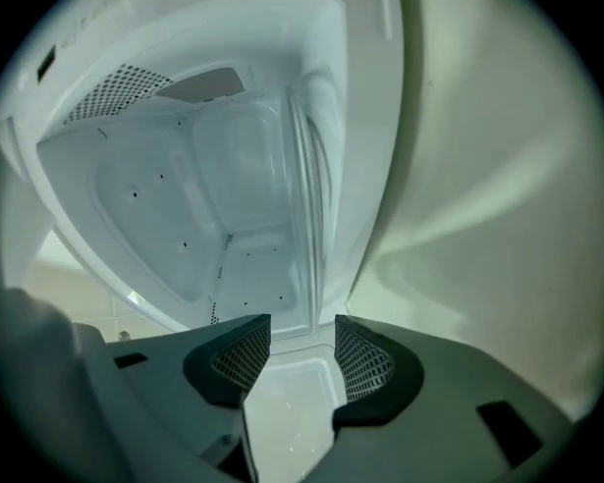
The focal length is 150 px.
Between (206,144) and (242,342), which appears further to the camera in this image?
(206,144)

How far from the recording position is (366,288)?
14.3cm

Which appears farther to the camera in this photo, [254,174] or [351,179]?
[254,174]

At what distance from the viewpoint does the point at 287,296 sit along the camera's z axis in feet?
0.806

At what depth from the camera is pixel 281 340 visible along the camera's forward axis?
190 mm

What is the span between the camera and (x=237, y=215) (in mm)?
346

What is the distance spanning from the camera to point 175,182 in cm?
20.1

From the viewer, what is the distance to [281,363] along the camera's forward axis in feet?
0.566

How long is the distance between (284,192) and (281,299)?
22.3 centimetres

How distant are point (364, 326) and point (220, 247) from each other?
1.127 ft

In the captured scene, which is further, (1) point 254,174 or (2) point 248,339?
(1) point 254,174

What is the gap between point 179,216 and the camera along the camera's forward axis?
21.5cm

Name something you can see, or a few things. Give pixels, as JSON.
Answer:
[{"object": "turntable plate", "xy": [311, 171]}]

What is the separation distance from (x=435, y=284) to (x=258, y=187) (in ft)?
1.089

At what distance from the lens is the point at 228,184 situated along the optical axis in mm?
292

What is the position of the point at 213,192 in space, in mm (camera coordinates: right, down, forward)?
(-198, -110, 297)

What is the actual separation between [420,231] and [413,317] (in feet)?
0.200

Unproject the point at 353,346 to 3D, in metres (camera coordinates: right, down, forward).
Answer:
(0.030, 0.062, 0.075)
